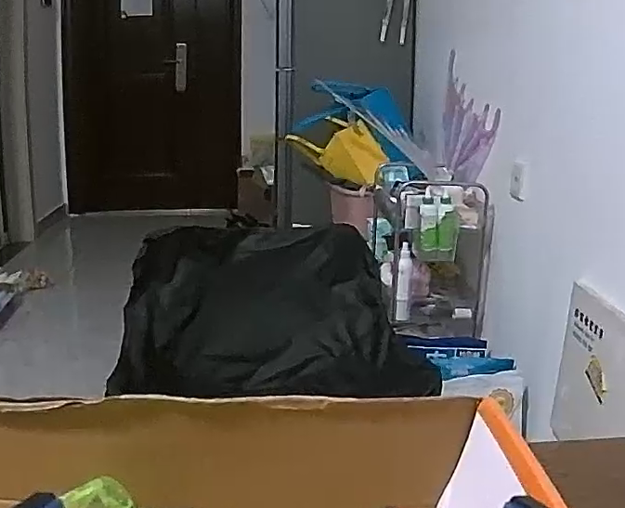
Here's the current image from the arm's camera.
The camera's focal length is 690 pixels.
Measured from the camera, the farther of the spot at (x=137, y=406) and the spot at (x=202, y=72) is the spot at (x=202, y=72).
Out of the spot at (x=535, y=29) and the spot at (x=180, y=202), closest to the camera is the spot at (x=535, y=29).
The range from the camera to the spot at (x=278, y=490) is 0.32 m.
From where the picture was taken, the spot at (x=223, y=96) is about 4.38 m away.
